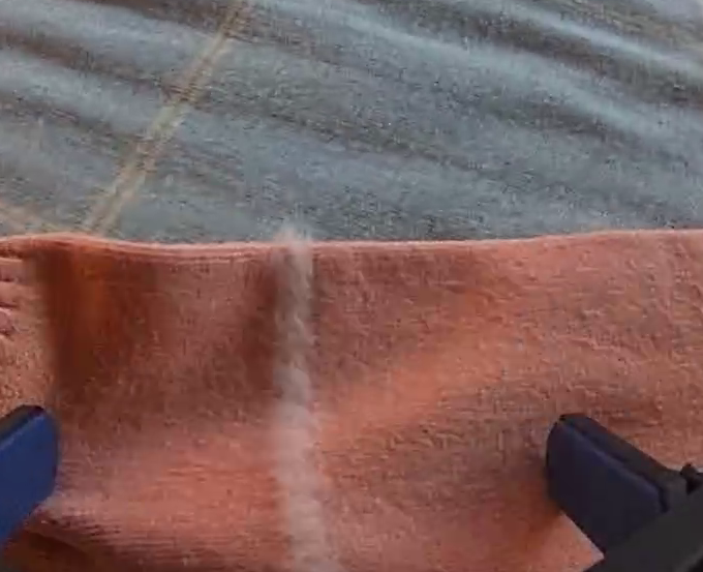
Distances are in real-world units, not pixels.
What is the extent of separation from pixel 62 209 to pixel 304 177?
6.4 centimetres

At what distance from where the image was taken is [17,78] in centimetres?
21.2

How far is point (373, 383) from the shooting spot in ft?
0.546

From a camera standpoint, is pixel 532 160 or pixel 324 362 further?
pixel 532 160

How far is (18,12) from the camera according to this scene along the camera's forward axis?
22.7 cm

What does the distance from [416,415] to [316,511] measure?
0.030m

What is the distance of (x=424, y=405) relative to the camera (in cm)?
16.3

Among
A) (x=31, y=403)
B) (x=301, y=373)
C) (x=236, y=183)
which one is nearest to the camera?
(x=31, y=403)

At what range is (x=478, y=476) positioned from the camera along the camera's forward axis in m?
0.156

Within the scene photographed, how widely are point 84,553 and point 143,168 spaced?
0.342 feet

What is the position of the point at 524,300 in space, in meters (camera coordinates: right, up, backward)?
(0.041, -0.004, -0.178)

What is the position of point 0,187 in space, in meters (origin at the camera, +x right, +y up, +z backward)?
(-0.094, 0.026, -0.192)

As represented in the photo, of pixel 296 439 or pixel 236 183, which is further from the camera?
pixel 236 183

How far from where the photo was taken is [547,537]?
14.4cm

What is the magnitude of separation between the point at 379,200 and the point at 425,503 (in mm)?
81

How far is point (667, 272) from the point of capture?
0.608 feet

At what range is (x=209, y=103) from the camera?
21.2cm

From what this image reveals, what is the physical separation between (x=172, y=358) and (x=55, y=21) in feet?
0.430

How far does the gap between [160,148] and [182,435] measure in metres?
0.084

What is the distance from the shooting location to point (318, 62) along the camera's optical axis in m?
0.223

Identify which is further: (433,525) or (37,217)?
(37,217)

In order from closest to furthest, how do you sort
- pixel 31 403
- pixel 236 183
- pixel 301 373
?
pixel 31 403
pixel 301 373
pixel 236 183

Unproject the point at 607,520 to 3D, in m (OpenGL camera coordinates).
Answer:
(0.041, -0.038, -0.116)
